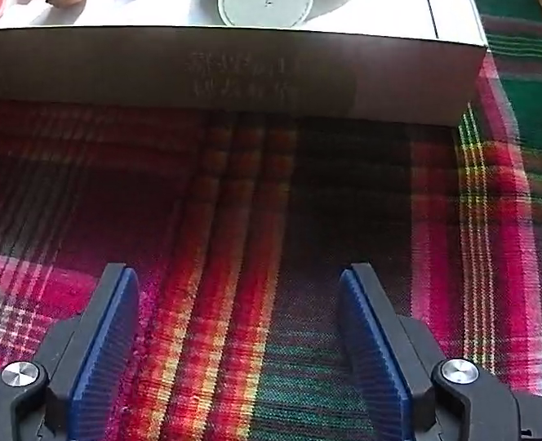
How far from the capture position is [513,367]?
119 millimetres

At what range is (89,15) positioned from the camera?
0.634 ft

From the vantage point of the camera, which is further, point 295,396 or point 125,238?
point 125,238

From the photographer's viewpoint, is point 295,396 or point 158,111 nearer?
point 295,396

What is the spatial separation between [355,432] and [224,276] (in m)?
0.054

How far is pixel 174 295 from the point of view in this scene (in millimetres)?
133

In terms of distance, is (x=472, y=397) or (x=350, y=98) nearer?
(x=472, y=397)

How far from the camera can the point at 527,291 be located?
0.426 ft

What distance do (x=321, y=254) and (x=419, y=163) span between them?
0.044 meters

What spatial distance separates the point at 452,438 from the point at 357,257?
2.85 inches

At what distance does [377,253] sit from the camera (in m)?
0.138

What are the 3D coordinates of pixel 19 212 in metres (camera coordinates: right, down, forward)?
(-0.080, -0.001, 0.146)

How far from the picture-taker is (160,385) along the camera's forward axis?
0.394 ft

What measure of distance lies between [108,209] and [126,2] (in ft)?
0.344

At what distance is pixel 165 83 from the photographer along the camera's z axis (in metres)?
0.154

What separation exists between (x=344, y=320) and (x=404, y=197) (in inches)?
1.87

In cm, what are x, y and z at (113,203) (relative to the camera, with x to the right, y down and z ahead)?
(-4.8, -0.4, 14.8)

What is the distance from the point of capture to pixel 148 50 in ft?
0.462

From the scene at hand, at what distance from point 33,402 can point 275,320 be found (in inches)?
2.72

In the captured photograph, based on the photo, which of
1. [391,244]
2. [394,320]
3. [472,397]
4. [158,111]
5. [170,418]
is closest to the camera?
[472,397]

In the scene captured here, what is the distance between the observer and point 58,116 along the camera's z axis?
16.6 cm

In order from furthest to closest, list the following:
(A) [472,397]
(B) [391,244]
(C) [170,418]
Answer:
(B) [391,244] → (C) [170,418] → (A) [472,397]

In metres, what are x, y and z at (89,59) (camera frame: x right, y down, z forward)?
(-0.058, -0.050, 0.146)
